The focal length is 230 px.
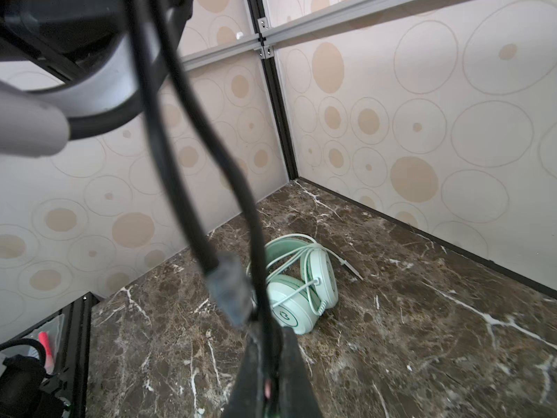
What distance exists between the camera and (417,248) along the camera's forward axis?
0.503m

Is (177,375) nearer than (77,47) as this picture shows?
No

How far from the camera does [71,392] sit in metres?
0.432

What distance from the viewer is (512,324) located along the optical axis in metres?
0.361

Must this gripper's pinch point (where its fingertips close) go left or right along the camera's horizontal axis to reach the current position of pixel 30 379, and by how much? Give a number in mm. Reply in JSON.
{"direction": "left", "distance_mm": 371}

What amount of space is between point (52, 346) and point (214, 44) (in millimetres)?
796

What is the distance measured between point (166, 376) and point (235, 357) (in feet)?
0.429

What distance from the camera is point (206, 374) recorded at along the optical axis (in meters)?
0.408

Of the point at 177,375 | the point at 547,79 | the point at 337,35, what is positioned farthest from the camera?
the point at 337,35

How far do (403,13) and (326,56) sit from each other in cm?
18.7

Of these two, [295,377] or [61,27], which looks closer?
[295,377]

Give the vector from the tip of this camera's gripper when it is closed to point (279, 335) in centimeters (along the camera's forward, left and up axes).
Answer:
(-1.0, -0.4, 0.7)

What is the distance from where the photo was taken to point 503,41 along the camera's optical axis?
0.319m

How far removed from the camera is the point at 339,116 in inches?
24.06

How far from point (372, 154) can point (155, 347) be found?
627 millimetres

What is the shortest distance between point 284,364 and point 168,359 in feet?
1.586

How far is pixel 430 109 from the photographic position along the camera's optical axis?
431 mm

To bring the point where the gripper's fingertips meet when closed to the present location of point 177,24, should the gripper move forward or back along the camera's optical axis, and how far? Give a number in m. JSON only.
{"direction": "forward", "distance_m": 0.045}

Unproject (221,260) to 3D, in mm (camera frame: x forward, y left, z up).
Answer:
(75, 18, -15)

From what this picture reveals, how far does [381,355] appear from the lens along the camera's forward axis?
370 millimetres

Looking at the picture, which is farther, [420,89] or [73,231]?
[73,231]

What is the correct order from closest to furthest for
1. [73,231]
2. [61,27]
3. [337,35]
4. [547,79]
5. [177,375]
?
[61,27]
[547,79]
[177,375]
[337,35]
[73,231]

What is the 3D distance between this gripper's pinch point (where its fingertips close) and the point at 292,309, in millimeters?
293

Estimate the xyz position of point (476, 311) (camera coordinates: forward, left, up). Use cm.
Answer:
(38.6, -31.6, -15.4)

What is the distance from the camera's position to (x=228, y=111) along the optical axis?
70.3 centimetres

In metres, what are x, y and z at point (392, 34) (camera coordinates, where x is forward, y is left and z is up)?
(0.419, -0.202, 0.291)

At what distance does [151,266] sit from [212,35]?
2.127 feet
